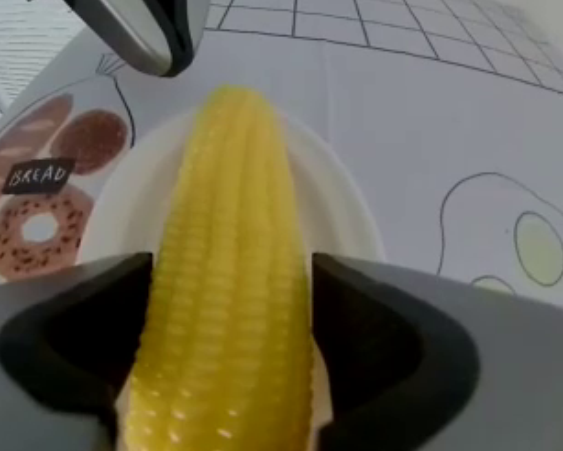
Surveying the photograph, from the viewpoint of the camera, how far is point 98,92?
15.1 centimetres

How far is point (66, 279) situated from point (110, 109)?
135 mm

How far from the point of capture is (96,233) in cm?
10.5

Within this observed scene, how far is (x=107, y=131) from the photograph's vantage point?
141 millimetres

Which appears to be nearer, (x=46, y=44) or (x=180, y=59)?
(x=180, y=59)

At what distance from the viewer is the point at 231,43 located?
0.615 ft

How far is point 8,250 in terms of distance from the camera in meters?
0.107

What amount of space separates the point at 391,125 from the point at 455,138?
49 millimetres

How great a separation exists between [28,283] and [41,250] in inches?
3.06

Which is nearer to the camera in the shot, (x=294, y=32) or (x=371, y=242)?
(x=371, y=242)

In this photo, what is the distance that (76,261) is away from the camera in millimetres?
114

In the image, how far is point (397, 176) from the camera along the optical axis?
157 mm

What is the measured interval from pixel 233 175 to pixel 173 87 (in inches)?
4.39

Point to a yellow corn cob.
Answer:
(220, 283)

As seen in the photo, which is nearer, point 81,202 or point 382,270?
point 382,270

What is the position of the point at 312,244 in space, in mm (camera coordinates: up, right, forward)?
(-9, 14, 128)

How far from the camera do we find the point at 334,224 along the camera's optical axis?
0.128 metres

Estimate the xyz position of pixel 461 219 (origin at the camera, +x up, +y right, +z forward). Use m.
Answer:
(-0.002, 0.101, 0.152)

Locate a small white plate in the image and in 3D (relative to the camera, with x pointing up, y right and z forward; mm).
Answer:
(336,184), at (18, 26, 131)
